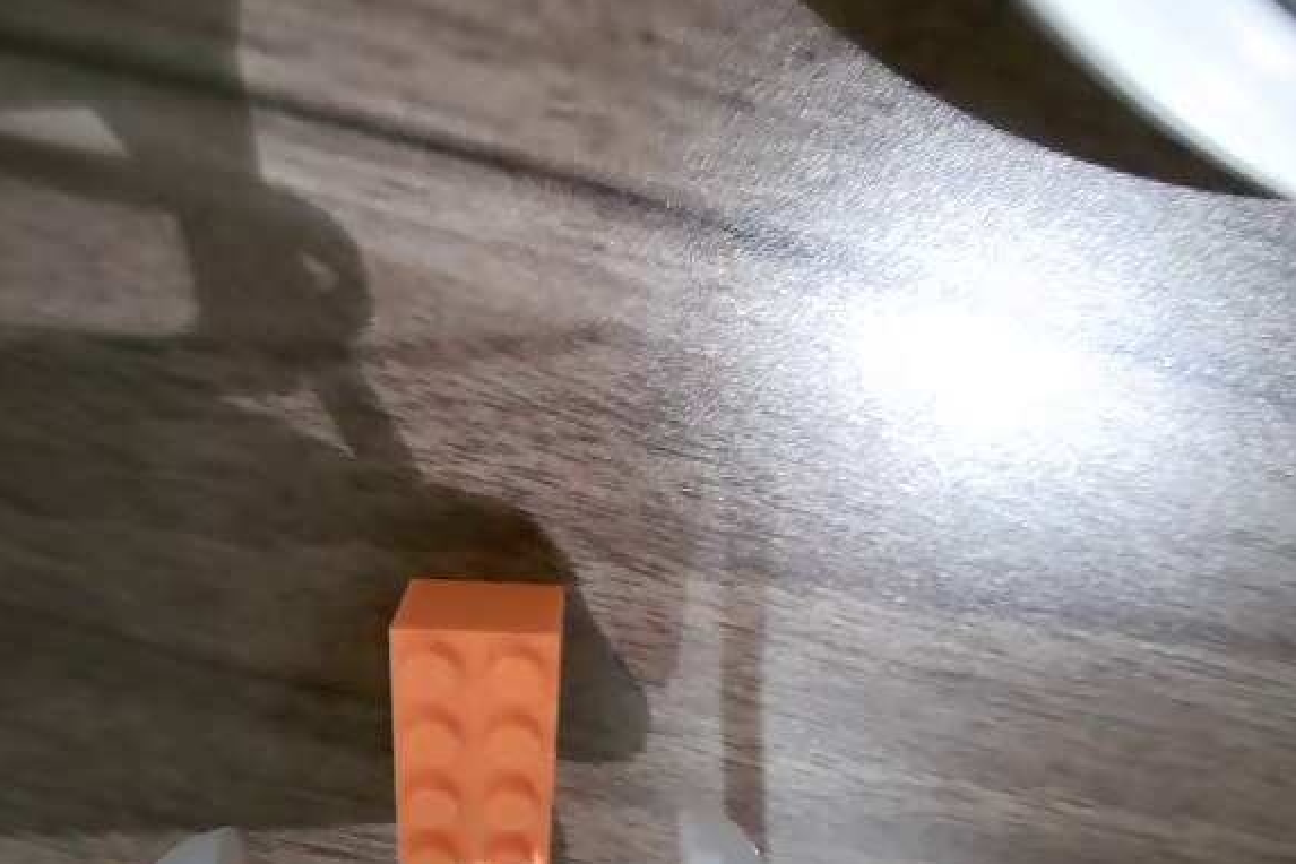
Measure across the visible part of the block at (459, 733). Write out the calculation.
True size ≈ 1.5 cm
Edge pixels: (394, 731), (554, 738)
Apparent size = √((554 - 394)² + (738 - 731)²) = 160 px
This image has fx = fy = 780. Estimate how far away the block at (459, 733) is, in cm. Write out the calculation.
Depth = focal length × true size / apparent size = 780 × 1.5 / 160 = 7.3 cm
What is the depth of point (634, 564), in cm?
8.0
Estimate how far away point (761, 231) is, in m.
0.069
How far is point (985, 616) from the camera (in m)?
0.084
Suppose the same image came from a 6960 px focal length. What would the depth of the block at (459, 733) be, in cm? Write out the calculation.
Depth = focal length × true size / apparent size = 6960 × 1.5 / 160 = 65.2 cm
